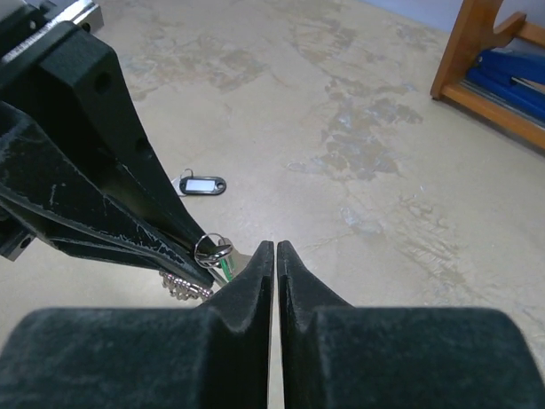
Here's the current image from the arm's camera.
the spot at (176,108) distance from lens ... 442mm.
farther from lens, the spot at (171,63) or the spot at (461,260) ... The spot at (171,63).
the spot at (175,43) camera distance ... 525mm.
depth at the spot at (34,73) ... 107mm.
